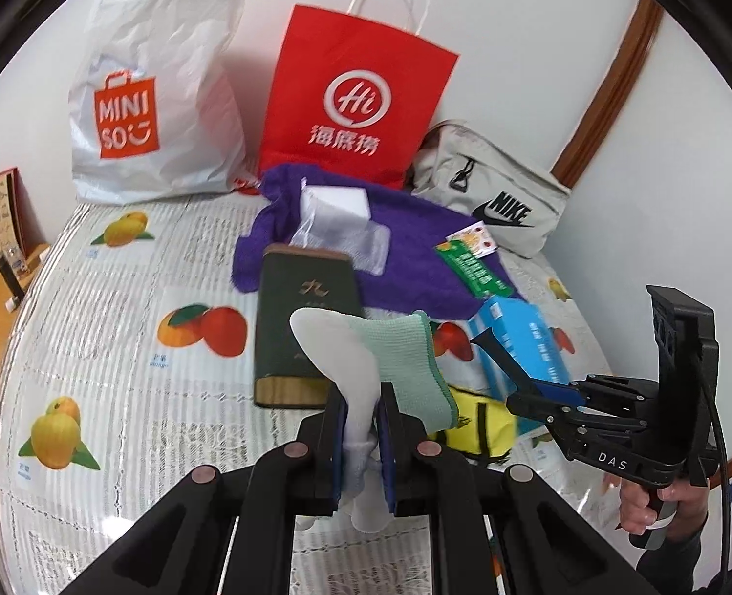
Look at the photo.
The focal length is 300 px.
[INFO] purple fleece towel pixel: (x=414, y=249)
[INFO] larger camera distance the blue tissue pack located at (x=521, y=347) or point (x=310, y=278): The blue tissue pack located at (x=521, y=347)
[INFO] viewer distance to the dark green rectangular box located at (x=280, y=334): 18.9 centimeters
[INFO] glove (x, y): (x=389, y=362)
